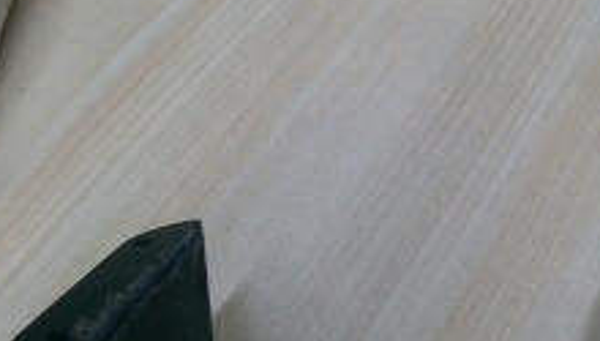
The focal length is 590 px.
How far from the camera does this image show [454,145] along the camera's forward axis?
12.0cm

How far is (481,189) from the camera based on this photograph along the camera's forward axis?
0.372 ft

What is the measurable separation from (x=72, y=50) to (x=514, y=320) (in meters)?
0.114

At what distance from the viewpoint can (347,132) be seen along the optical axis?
125 millimetres

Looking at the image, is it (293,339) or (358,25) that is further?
(358,25)

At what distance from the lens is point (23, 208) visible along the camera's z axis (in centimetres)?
12.4

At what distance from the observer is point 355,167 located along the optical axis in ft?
0.393

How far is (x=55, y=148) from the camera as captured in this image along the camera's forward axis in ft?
0.431

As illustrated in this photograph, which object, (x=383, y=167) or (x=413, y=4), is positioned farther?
(x=413, y=4)

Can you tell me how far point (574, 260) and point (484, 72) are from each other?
48 millimetres

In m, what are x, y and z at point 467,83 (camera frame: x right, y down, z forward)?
(0.037, -0.019, 0.128)

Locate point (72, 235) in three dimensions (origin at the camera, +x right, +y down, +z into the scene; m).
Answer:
(-0.043, 0.013, 0.120)

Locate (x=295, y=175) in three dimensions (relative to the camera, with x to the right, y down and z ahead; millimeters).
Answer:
(0, 1, 121)

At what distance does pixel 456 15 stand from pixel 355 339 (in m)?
0.081

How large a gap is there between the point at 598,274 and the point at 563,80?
0.046 metres

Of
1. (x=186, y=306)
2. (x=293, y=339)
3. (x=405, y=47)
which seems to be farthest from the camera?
(x=405, y=47)

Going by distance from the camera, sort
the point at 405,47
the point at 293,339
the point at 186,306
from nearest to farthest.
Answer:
1. the point at 186,306
2. the point at 293,339
3. the point at 405,47

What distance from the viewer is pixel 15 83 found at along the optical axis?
0.469ft

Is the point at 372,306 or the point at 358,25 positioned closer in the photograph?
the point at 372,306

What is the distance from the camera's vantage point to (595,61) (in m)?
0.127

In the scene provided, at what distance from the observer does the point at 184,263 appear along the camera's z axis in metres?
0.082

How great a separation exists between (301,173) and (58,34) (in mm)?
70

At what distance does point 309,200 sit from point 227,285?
0.022 meters
